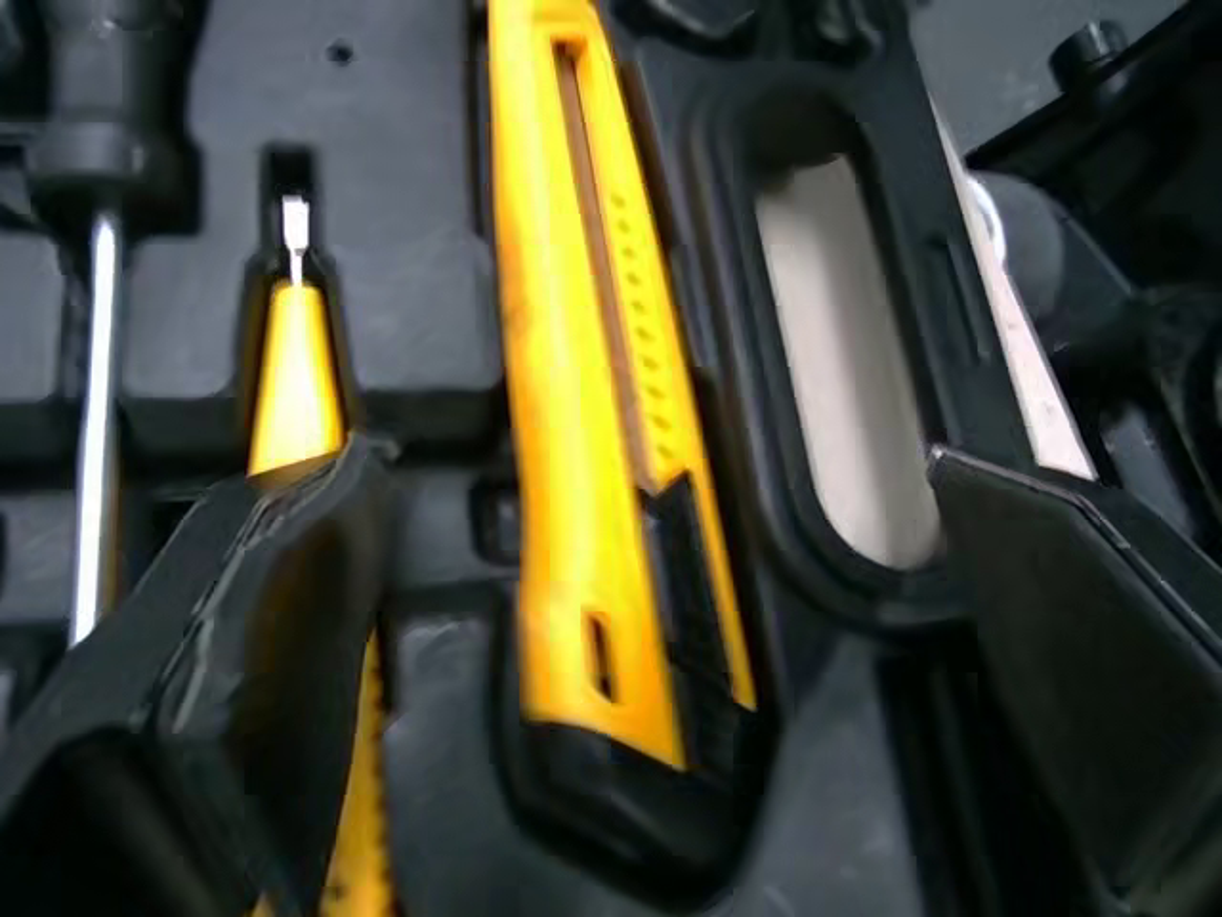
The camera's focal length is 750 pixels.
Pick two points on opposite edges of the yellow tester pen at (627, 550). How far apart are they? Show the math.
Physical size ≈ 12.4 cm
Edge pixels: (613, 64), (636, 860)
Apparent size = √((636 − 613)² + (860 − 64)²) = 796 px
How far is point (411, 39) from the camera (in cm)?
13.3
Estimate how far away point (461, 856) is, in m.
0.096
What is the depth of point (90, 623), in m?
0.095
